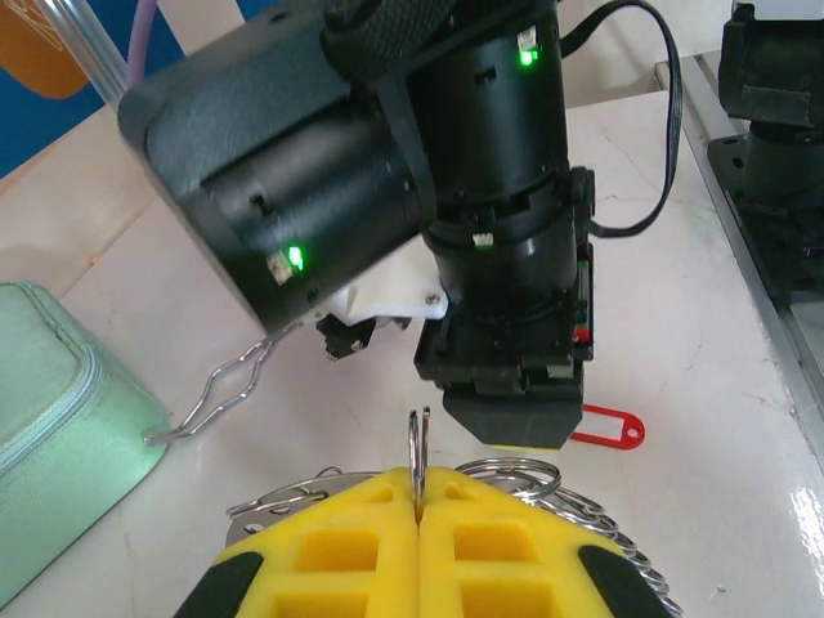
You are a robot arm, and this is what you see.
[request] A puck slides from the green case @ (79, 415) horizontally toward the left border of the image. Will it go over the image's central vertical line?
[reply] no
[request] Dragging the red-tagged key @ (605, 428) to the right in the image: away from the centre or toward the centre?
[reply] away from the centre
[request] Would a rightward sideways sweep of the gripper, in the camera's view, be the direction that could clip the red-tagged key @ (605, 428)?
[reply] yes
[request] Which image half, left or right, should the arm drop a lid in so it shares a side with the part of the green case @ (79, 415)?
[reply] left
